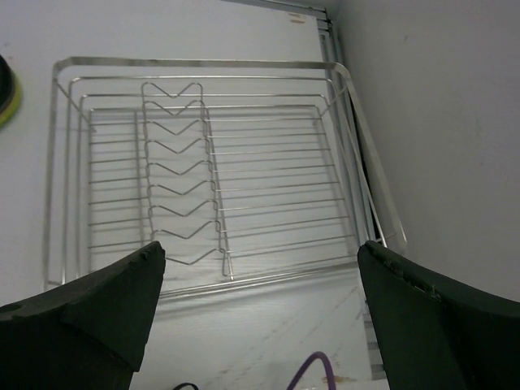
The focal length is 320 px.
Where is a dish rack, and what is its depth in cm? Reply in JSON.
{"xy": [226, 162], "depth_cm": 50.0}
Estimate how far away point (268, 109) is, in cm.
55.7
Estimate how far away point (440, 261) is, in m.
0.425
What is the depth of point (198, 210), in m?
0.461
